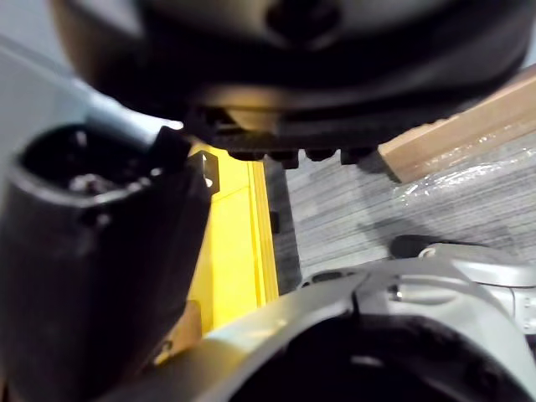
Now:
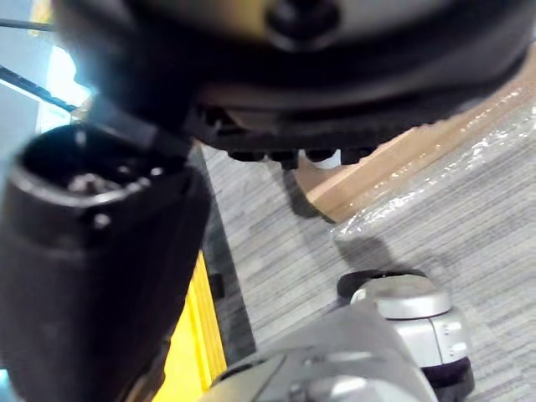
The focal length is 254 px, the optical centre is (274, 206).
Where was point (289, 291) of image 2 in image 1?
[339, 240]
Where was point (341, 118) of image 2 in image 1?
on the gripper
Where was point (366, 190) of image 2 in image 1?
[445, 151]
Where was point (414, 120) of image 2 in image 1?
on the gripper
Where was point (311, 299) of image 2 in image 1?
[359, 251]
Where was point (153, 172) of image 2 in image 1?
on the gripper
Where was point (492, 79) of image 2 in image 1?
on the gripper
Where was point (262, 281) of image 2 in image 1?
[314, 227]
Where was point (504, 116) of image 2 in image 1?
out of view
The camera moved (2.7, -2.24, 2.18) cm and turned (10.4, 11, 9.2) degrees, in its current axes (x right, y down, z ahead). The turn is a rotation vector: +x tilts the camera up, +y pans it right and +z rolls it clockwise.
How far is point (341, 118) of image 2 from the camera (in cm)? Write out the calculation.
In image 1: it moves with the camera, so can't triangulate
Estimated depth ≈ 5.5 cm
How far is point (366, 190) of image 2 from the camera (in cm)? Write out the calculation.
In image 1: (445, 151)
Lens distortion: small
Corrected for the turn = (445, 151) rotated by (-10.4, -11, -9.2) degrees = (372, 181)
Shift in y = 181 - 190 = -9 px, too small to triangulate
Estimated depth ≈ 58.3 cm
